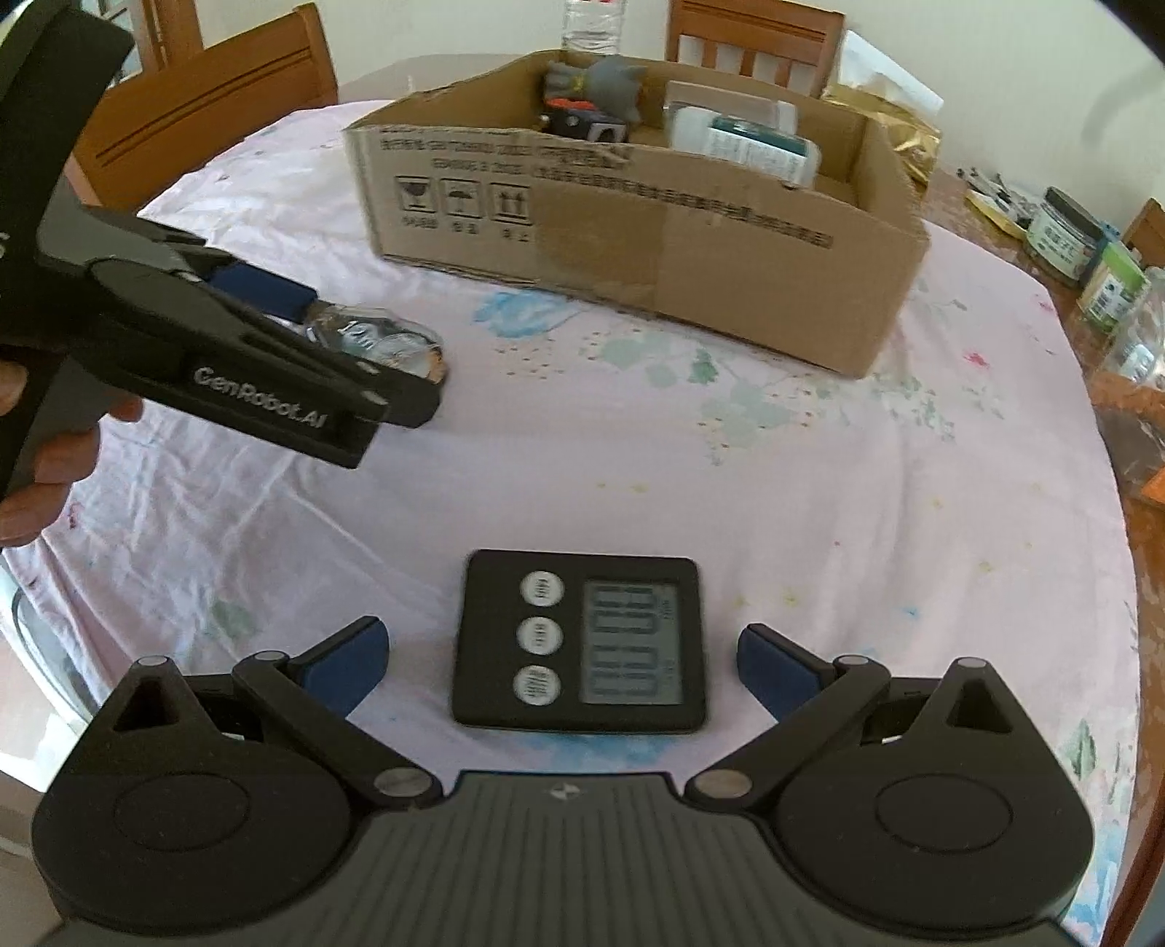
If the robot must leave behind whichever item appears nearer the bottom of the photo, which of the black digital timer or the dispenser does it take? the dispenser
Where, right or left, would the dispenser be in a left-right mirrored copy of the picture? right
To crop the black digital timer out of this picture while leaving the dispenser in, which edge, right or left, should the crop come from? right
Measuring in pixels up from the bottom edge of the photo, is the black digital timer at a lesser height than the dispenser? yes
